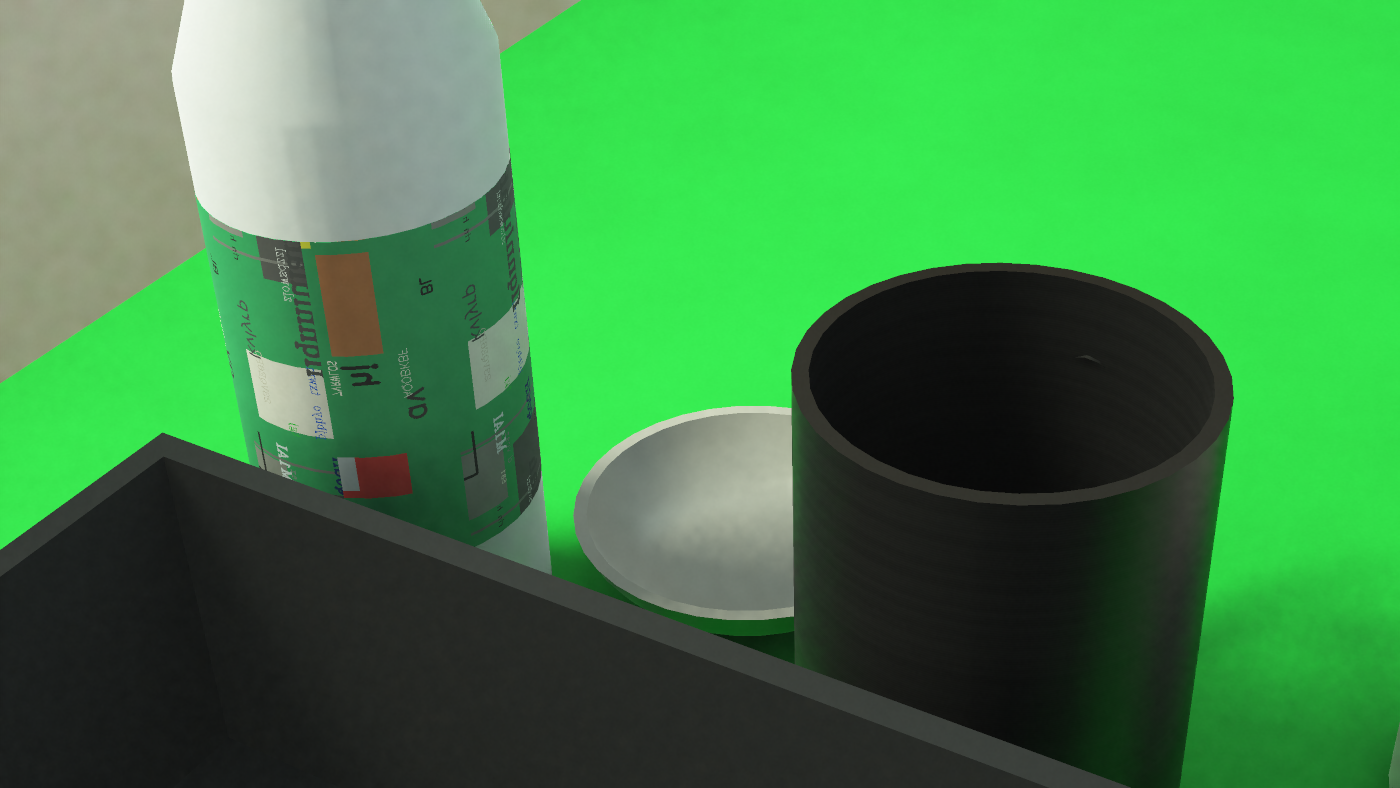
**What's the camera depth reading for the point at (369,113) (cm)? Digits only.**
34.1

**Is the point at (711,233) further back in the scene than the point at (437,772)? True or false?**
True

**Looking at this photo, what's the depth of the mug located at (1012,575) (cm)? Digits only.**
31.2

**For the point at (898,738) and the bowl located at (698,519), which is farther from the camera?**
bowl located at (698,519)

